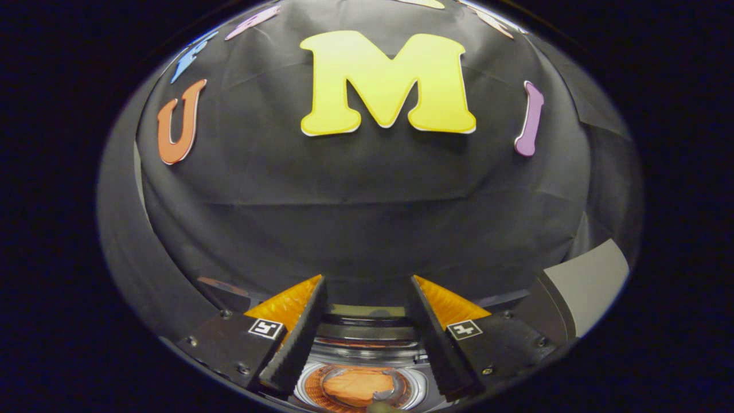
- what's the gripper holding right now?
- nothing, its jaws are open and empty
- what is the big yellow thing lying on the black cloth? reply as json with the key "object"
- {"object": "letter m"}
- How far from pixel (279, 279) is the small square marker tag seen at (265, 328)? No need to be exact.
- 24 inches.
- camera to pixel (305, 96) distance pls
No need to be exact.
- 12 inches.
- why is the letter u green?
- it's not green, it's orange-brown
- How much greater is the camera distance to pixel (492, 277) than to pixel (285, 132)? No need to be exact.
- 10 inches.
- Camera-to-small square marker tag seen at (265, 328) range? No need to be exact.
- 2 inches.
